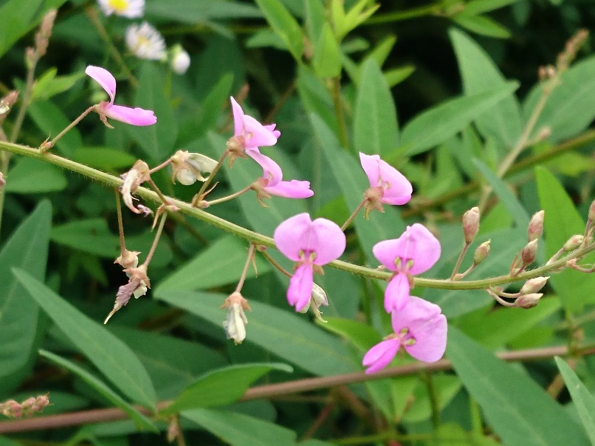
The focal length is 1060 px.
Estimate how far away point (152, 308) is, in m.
0.19
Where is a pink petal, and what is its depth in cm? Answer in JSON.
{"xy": [131, 115], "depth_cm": 12.0}
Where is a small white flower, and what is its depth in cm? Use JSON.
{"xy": [146, 42], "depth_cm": 20.8}
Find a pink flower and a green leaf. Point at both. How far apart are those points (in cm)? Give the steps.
Pink flower: pixel (307, 252), depth ≈ 11.5 cm
Green leaf: pixel (273, 332), depth ≈ 16.3 cm
Difference across the image ≈ 1.4 cm
Depth difference = 16.3 - 11.5 = 4.8 cm
Total distance = sqrt(difference across the image^2 + depth difference^2) = sqrt(1.4^2 + 4.8^2) = 5.0 cm
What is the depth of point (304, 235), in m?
0.11
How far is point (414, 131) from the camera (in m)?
0.18
